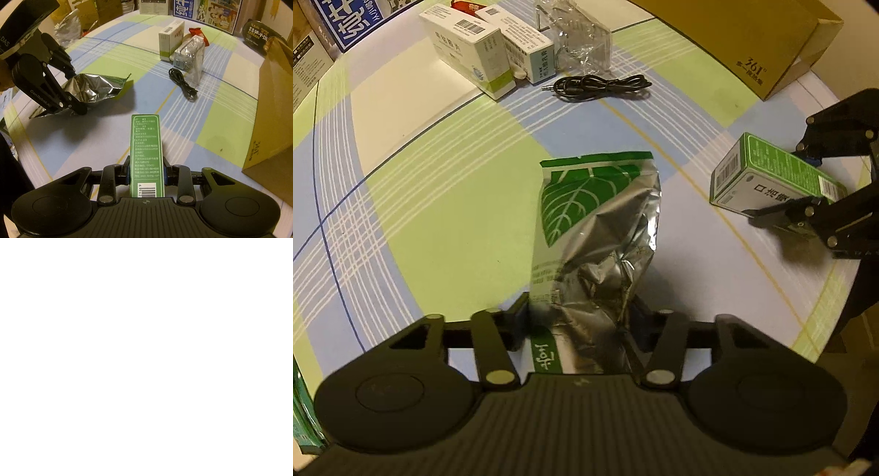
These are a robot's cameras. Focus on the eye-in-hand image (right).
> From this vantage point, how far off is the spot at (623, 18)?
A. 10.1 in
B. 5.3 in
A
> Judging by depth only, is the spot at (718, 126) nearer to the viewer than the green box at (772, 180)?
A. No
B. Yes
A
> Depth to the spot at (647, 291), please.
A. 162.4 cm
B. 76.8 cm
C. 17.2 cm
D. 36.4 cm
C
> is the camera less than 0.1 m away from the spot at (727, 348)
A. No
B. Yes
B
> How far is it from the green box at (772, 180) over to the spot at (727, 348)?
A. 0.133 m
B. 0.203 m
A
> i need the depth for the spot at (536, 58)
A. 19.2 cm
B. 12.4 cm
A
